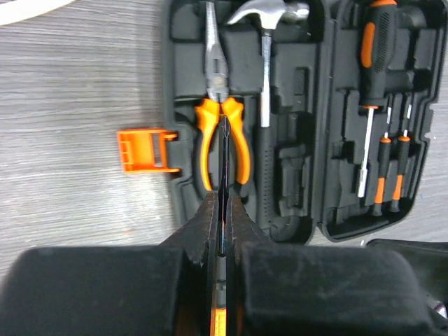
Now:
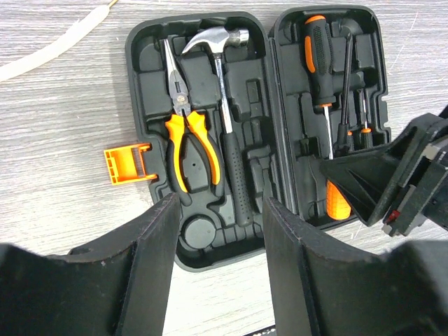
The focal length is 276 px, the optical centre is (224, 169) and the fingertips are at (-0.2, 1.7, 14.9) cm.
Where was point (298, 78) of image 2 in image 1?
[349, 71]
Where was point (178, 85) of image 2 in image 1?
[217, 63]
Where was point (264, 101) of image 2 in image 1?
[310, 95]
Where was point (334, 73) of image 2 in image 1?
[389, 72]
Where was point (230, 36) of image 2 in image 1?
[286, 10]
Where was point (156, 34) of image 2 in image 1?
out of view
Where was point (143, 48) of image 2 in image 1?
[179, 9]
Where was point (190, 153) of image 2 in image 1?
[219, 146]
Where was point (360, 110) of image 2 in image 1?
[404, 116]
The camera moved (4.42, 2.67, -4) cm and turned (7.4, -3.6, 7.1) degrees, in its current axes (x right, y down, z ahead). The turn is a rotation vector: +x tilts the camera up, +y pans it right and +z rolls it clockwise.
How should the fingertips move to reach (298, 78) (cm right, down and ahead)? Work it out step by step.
In image 1: (349, 71)
Lens distortion: small
With the camera's turn undone = (349, 71) rotated by (-7.4, 3.6, -7.1) degrees = (354, 92)
Disparity in x = 354 - 298 = 56 px
Pixels from centre = 354 - 224 = 130 px
Depth = (focal length * move right - pixels from centre * move ahead) / disparity = (276 * 4.42 - 130 * (-4)) / 56 = (1219.92 - (-520)) / 56 = 1739.92 / 56 = 31.1 cm
Right of the camera ~ 8.5 cm
Down from the camera ~ -10.4 cm
From the fingertips = (right, down, depth) - fingertips = (8.5, -10.4, 31.1) - (-0.2, 1.7, 14.9) = (8.7, -12.1, 16.2) cm
Would the fingertips close on that exact spot? no
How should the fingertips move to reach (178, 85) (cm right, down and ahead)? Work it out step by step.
In image 1: (217, 63)
Lens distortion: small
With the camera's turn undone = (217, 63) rotated by (-7.4, 3.6, -7.1) degrees = (224, 103)
Disparity in x = 224 - 178 = 46 px
Pixels from centre = 224 - 224 = 0 px
Depth = (focal length * move right - pixels from centre * move ahead) / disparity = (276 * 4.42 - 0 * (-4)) / 46 = (1219.92 - 0) / 46 = 1219.92 / 46 = 26.5 cm
Right of the camera = (x - centre x) * depth / focal length = (178 - 224) * 26.5 / 276 = -4.4 cm
Down from the camera = (y - centre y) * depth / focal length = (85 - 169) * 26.5 / 276 = -8.1 cm
From the fingertips = (right, down, depth) - fingertips = (-4.4, -8.1, 26.5) - (-0.2, 1.7, 14.9) = (-4.2, -9.8, 11.6) cm
Would the fingertips close on that exact spot? no
